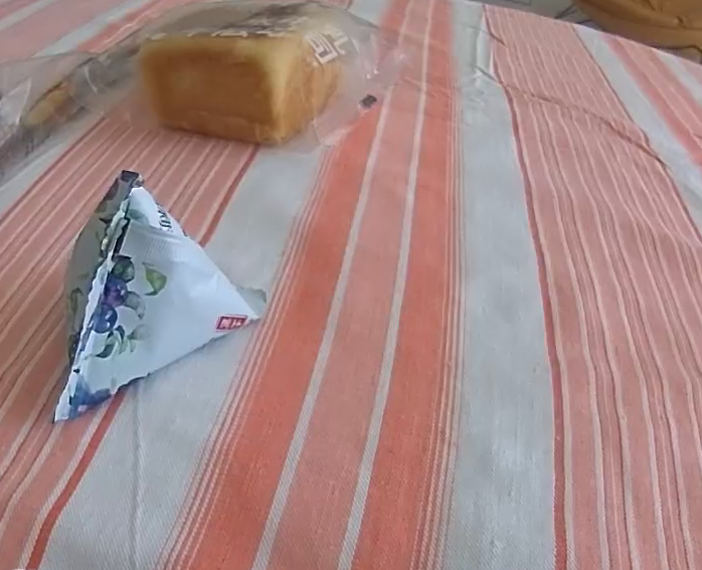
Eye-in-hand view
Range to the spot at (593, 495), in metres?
0.133 metres.

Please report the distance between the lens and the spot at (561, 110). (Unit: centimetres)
32.1 centimetres.

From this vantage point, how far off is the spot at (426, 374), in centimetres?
15.8 centimetres.

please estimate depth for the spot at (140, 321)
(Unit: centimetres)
13.8 centimetres.

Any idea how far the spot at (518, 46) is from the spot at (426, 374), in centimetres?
33.6 centimetres.

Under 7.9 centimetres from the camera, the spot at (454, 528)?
No.

